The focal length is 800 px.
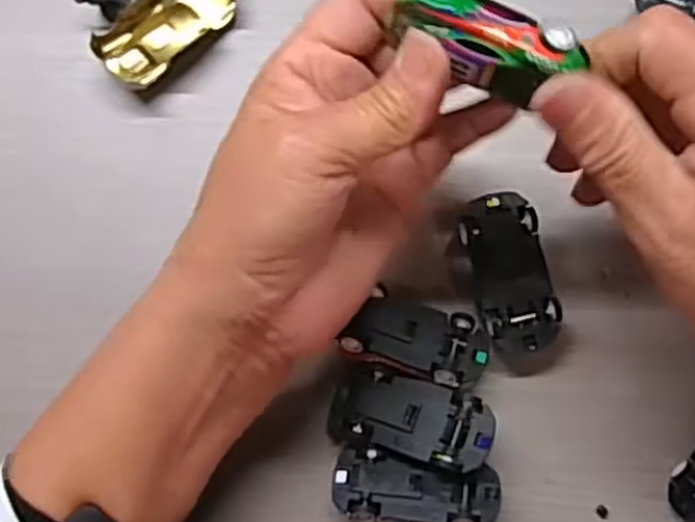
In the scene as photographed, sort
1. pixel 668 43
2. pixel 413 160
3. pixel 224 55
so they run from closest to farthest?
pixel 668 43, pixel 413 160, pixel 224 55

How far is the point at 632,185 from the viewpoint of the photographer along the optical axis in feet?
0.781

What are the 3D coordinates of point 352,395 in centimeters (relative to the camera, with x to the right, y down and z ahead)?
(0.3, 5.5, 32.2)

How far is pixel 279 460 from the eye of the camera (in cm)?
33.1

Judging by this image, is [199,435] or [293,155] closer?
[293,155]

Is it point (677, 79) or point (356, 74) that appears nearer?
point (677, 79)

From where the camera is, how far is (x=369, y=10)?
0.268 metres

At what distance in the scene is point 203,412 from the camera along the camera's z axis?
27.4cm

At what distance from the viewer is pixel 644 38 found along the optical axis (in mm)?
236

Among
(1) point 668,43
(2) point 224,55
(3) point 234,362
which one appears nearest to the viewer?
(1) point 668,43

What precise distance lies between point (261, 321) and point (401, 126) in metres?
0.076

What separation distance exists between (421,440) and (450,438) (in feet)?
0.038

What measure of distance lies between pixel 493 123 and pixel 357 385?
115mm

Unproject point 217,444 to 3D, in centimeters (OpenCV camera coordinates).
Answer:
(-4.5, 6.5, 28.3)

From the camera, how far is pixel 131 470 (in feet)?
0.870

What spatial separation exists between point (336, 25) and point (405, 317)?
116 millimetres

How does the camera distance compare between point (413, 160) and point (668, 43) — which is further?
point (413, 160)

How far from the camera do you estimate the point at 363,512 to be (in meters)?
0.302

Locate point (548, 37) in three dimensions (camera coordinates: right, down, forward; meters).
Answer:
(0.060, -0.066, 0.241)

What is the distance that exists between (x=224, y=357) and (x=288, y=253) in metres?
0.043

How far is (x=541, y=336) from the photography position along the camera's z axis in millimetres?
318

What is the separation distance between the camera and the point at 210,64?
1.201ft

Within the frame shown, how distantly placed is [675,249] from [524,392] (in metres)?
0.115
